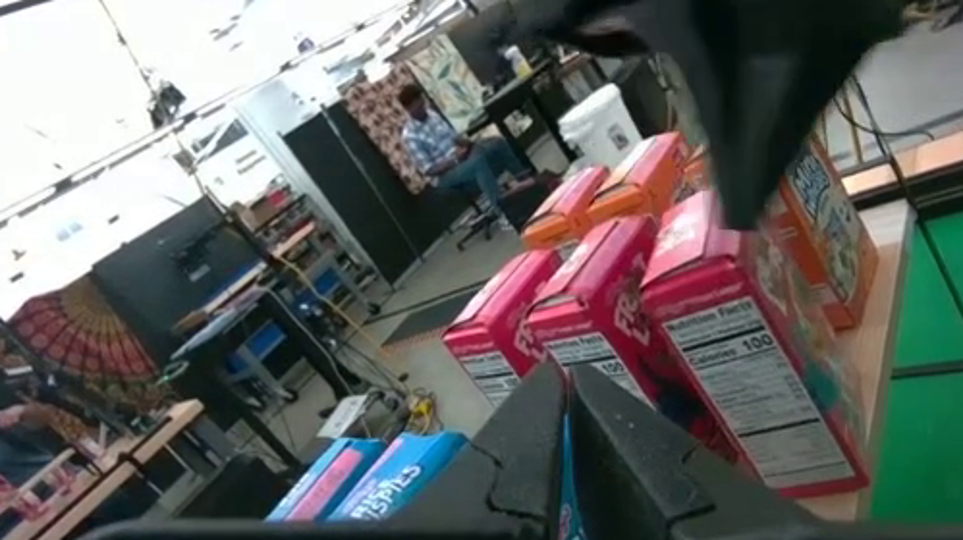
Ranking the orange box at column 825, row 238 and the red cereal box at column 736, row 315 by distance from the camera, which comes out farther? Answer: The orange box.
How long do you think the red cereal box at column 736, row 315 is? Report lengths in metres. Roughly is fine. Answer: 0.14 m.
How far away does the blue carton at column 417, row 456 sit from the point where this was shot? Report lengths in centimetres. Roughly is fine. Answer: 23 cm.
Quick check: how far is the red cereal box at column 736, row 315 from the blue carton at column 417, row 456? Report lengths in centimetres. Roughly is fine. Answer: 13 cm.
